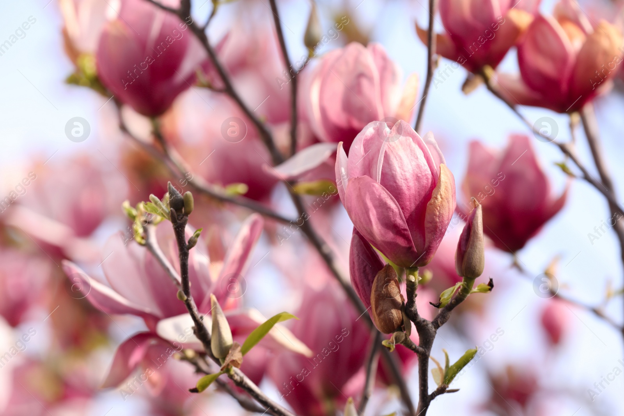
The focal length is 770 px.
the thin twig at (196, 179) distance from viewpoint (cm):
51.1
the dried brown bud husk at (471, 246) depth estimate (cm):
30.8
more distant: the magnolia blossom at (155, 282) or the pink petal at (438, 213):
magnolia blossom
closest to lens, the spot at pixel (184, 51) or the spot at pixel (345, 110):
spot at pixel (345, 110)
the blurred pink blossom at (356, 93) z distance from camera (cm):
40.8
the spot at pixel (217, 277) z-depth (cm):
38.4
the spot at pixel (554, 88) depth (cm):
44.8
